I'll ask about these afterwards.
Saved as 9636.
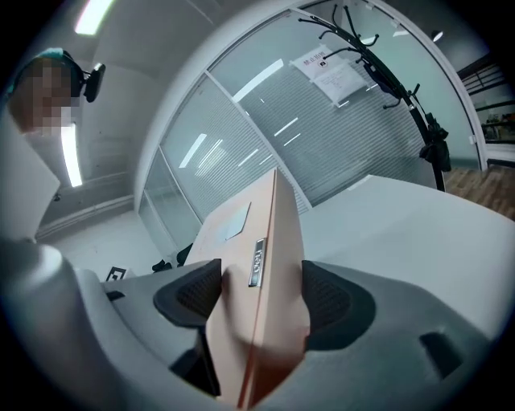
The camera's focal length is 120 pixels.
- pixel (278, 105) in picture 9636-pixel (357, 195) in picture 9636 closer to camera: pixel (357, 195) in picture 9636
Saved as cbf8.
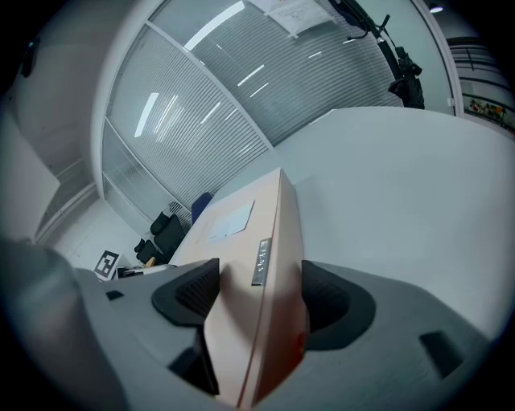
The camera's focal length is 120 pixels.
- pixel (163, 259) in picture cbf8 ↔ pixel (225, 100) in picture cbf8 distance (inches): 93.0
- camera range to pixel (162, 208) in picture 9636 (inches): 64.1
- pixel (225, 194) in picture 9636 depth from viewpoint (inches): 42.5
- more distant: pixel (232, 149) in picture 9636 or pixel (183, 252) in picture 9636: pixel (183, 252) in picture 9636
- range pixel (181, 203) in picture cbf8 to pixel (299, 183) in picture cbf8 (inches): 51.0
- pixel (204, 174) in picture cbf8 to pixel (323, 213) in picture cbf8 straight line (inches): 39.3
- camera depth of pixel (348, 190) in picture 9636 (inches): 25.4
